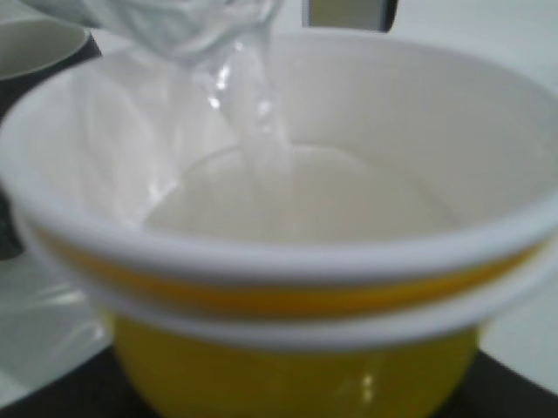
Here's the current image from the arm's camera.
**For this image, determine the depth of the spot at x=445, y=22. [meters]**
About 0.410 m

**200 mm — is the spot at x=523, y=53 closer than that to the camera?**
No

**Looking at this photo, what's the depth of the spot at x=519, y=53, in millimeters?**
About 353 mm

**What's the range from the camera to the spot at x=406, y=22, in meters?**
About 0.413 m

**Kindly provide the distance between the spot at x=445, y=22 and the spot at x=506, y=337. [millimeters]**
About 334 mm

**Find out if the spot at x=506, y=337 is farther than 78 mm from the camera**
Yes

